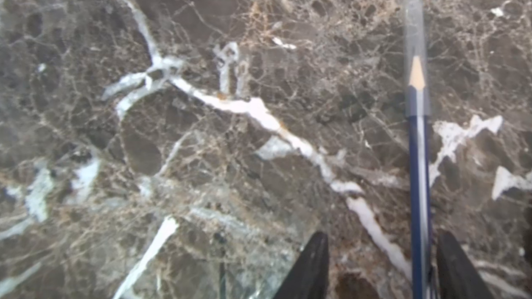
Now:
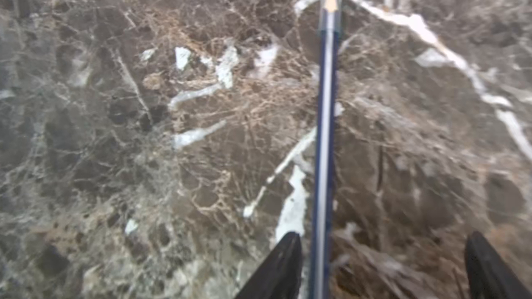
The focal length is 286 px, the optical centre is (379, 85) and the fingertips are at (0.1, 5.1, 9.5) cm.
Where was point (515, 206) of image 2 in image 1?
out of view
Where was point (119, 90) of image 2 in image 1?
out of view
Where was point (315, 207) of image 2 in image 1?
out of view
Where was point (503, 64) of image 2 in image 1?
[353, 143]
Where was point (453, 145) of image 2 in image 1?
[301, 248]
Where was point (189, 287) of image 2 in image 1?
out of view
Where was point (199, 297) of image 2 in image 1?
out of view
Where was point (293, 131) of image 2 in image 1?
[121, 262]
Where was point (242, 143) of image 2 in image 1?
[62, 287]
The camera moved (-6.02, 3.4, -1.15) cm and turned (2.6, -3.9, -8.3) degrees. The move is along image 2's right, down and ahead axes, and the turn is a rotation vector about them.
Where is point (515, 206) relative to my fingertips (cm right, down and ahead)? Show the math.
Match in image 1: out of view, so can't triangulate
Depth ≈ 11.0 cm
Right of the camera ≈ 5.3 cm
Down from the camera ≈ 4.3 cm
From the fingertips = (right, down, depth) − fingertips = (5.3, 4.3, 11.0) − (0.1, 5.1, 9.5) = (5.2, -0.8, 1.5) cm
If I closed now, would that point be between the fingertips? no
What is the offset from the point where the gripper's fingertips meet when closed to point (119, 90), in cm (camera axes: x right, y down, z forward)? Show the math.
Match in image 1: out of view, so can't triangulate
Depth ≈ 12.9 cm
Right of the camera = (x − centre x) × depth / focal length = (119 − 379) × 12.9 / 286 = -11.7 cm
Down from the camera = (y − centre y) × depth / focal length = (90 − 85) × 12.9 / 286 = 0.2 cm
From the fingertips = (right, down, depth) − fingertips = (-11.7, 0.2, 12.9) − (0.1, 5.1, 9.5) = (-11.8, -4.9, 3.4) cm
If I closed now, would that point be between the fingertips? no
